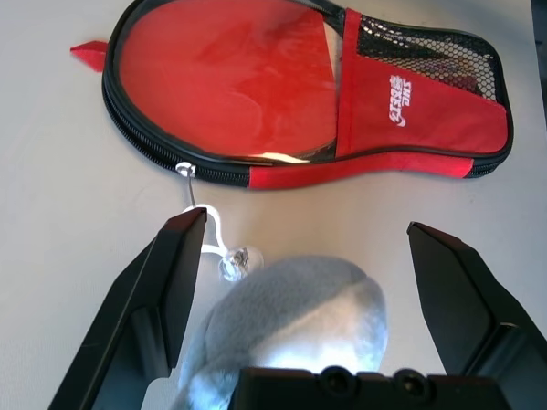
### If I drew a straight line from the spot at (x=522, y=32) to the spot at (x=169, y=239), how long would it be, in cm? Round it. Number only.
40

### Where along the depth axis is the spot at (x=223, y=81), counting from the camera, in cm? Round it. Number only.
24

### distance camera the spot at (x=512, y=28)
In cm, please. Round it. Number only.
34

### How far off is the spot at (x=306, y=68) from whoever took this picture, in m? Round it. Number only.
0.26

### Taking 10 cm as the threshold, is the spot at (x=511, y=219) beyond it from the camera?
yes

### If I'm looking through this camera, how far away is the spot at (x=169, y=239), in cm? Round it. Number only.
10

